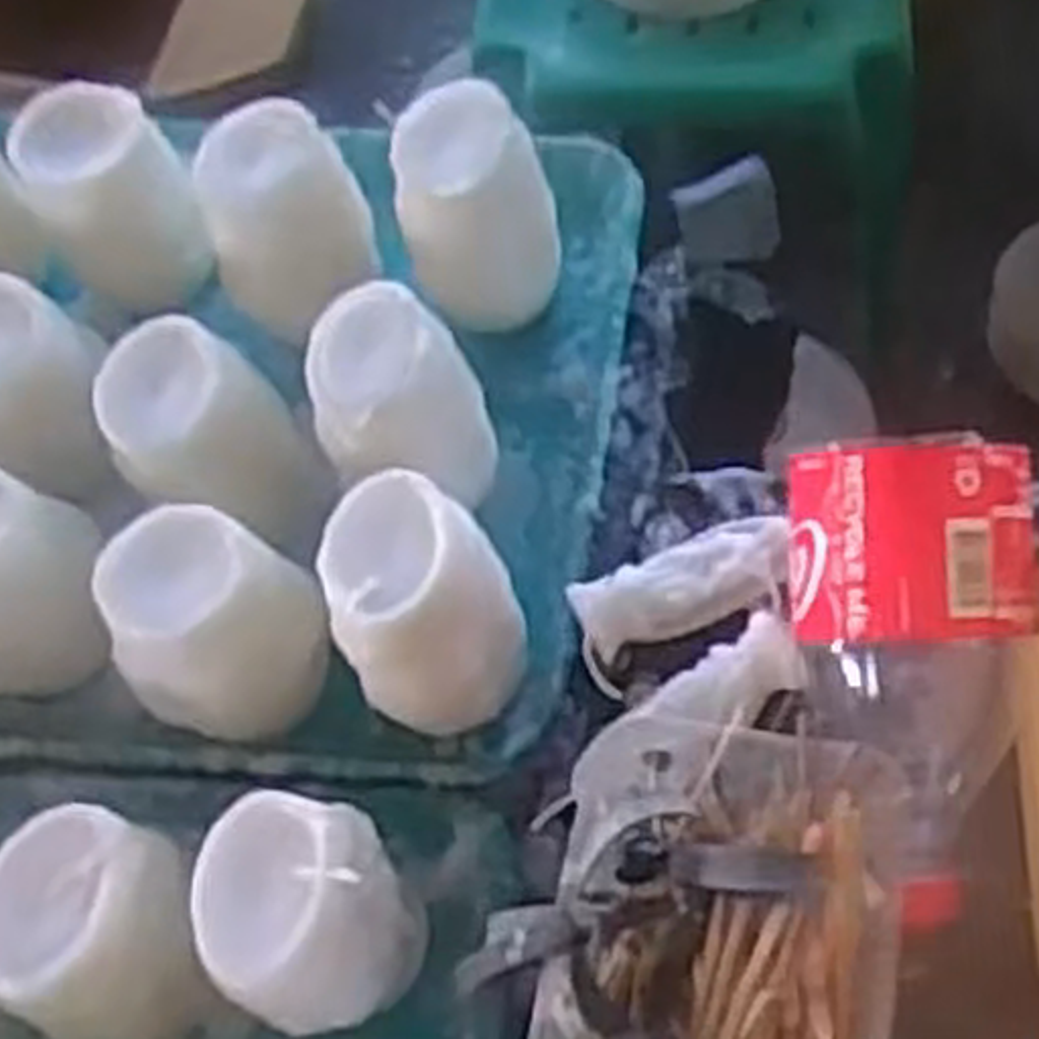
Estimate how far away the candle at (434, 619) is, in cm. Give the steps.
Edge pixels: (417, 473), (419, 733)
Physical span ≈ 10.7 cm
Apparent span = √((419 − 417)² + (733 − 473)²) = 260 px
Focal length ≈ 1620 px
Distance from the camera = focal length × physical span ÷ apparent span = 1620 × 10.7 ÷ 260 = 66.7 cm
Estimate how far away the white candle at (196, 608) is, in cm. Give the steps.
Edge pixels: (96, 608), (325, 608)
Physical span ≈ 9.5 cm
Apparent span = 325 − 96 = 229 px
Distance from the camera = focal length × physical span ÷ apparent span = 1620 × 9.5 ÷ 229 = 67.2 cm
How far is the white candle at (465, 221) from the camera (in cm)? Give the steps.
Edge pixels: (439, 85), (511, 331)
Physical span ≈ 12.1 cm
Apparent span = √((511 − 439)² + (331 − 85)²) = 256 px
Distance from the camera = focal length × physical span ÷ apparent span = 1620 × 12.1 ÷ 256 = 76.6 cm
